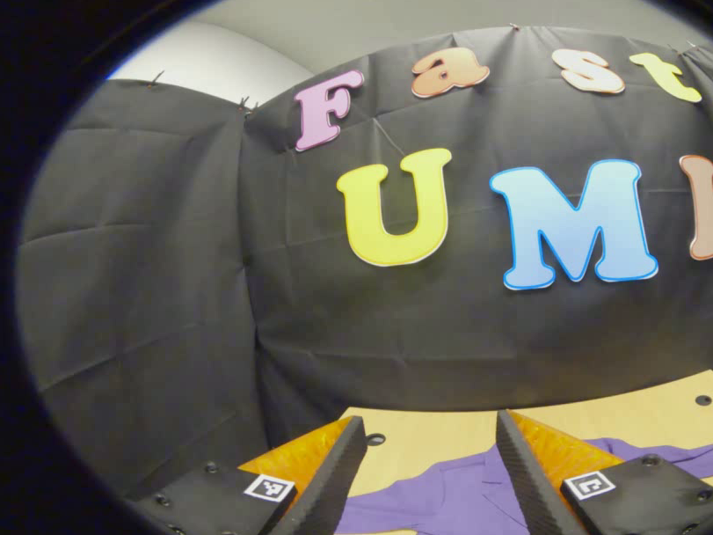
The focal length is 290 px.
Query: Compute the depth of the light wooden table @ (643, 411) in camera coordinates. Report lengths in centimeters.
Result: Close to 31 centimeters.
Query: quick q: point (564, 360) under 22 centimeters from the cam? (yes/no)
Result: No.
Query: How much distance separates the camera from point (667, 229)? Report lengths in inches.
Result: The depth is 15 inches.
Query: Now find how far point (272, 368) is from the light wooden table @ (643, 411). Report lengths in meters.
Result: My estimate is 1.29 meters.
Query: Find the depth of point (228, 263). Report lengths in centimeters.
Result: Roughly 115 centimeters.
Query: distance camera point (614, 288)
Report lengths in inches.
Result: It's about 19 inches away.
